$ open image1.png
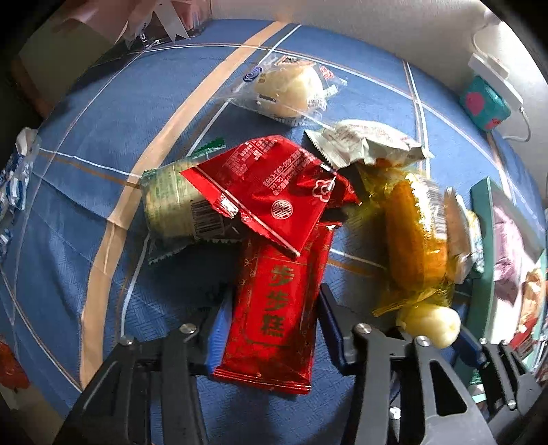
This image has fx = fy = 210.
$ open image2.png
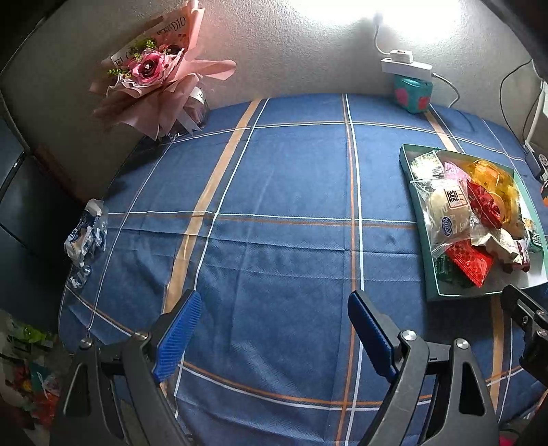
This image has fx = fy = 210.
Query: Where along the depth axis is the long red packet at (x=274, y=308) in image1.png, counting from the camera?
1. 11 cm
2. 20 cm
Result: 1
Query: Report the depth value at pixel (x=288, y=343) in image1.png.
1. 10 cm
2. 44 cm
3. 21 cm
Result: 1
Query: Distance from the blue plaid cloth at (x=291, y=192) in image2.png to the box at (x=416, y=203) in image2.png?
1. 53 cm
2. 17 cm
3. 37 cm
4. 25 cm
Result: 2
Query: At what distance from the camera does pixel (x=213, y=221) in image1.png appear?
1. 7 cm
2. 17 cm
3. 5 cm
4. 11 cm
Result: 4
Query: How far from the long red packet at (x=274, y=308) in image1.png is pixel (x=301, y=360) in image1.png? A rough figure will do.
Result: 3 cm
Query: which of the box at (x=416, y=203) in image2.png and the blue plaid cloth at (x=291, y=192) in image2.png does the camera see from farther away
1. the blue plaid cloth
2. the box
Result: 1
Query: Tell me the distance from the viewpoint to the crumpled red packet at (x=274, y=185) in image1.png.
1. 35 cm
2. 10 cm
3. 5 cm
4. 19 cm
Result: 2
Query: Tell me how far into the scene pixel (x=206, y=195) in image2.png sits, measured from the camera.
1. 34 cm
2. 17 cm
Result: 1
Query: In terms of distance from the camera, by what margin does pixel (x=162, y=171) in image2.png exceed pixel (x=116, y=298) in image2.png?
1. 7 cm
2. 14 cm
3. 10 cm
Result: 2
